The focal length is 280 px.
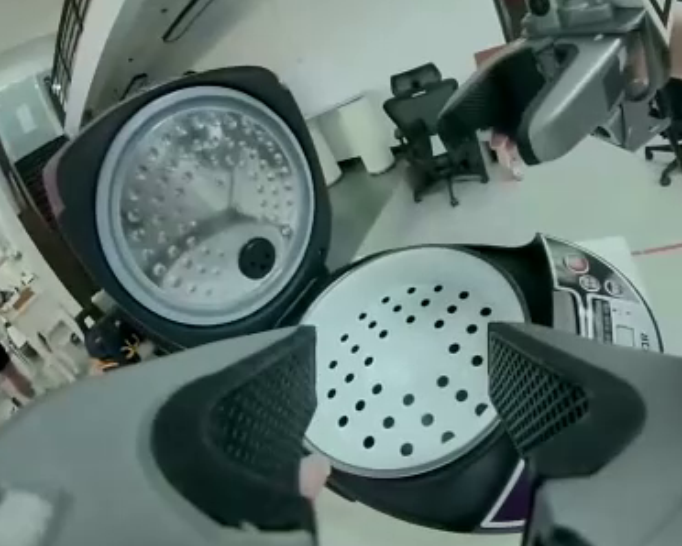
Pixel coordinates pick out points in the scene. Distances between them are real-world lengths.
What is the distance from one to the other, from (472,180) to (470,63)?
40.01 inches

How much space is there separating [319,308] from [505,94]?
300 millimetres

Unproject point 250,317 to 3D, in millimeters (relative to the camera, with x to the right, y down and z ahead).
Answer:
(-104, 53, 329)

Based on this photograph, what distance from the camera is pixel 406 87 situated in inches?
55.96

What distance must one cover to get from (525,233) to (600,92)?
165.1 cm

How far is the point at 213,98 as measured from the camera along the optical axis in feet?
0.72

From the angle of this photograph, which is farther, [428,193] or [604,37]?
[428,193]

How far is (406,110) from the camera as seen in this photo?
1541 mm

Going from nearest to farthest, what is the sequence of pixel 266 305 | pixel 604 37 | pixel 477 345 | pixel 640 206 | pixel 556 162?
pixel 604 37, pixel 477 345, pixel 266 305, pixel 640 206, pixel 556 162

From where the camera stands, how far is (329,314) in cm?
34.8

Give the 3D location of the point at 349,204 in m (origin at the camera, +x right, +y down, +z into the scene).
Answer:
(0.059, -0.562, 2.245)

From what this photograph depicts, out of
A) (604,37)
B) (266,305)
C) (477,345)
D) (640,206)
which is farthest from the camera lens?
(640,206)

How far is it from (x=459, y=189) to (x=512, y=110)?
213.7cm

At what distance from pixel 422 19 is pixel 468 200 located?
1568 millimetres

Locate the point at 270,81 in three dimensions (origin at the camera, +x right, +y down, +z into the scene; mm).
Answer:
(-85, -197, 249)

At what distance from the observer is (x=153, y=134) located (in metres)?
0.21

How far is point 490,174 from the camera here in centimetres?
196.8

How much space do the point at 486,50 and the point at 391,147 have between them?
124.7cm

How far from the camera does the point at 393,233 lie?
193.1cm

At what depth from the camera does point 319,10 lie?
70.34 inches

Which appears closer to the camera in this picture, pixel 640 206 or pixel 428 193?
pixel 640 206

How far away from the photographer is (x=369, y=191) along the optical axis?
88.25 inches
